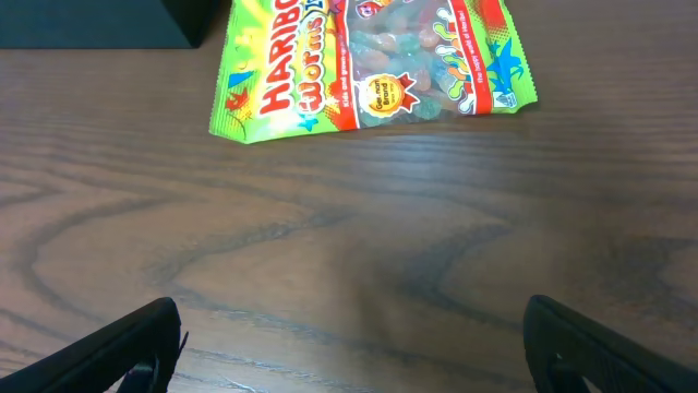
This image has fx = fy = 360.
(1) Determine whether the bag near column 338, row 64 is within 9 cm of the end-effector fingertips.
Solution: Nope
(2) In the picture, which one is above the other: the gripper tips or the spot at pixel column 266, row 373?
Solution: The gripper tips
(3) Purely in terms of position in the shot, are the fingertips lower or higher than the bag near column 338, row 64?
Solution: Lower
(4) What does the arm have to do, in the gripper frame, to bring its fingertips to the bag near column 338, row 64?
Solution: Left by 0.5 cm, up by 5.4 cm, forward by 15.4 cm
